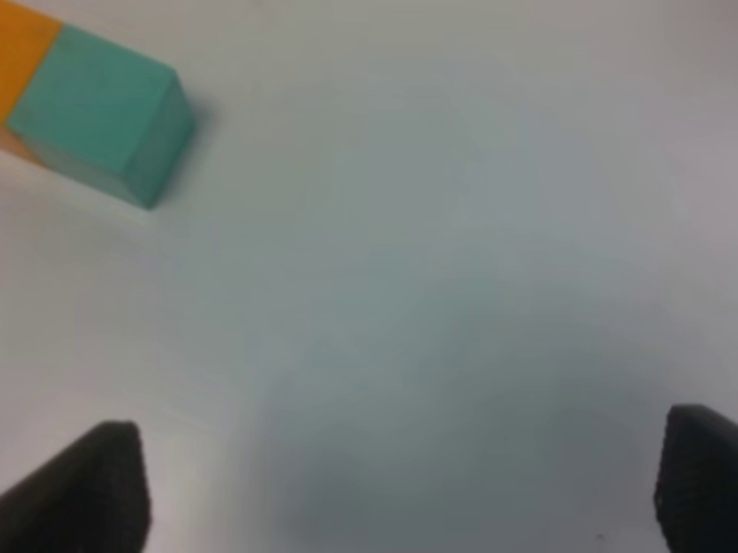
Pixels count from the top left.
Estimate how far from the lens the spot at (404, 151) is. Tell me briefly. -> About 26.7 centimetres from the camera.
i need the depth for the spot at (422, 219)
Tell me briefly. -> Maybe 26.1 centimetres.
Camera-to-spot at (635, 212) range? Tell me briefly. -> 27.3 centimetres.
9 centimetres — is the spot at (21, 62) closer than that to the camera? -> No.
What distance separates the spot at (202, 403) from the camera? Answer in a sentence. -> Its depth is about 23.4 centimetres.
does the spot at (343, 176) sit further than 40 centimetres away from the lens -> No.
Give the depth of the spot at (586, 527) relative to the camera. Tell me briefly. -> 24.1 centimetres from the camera.
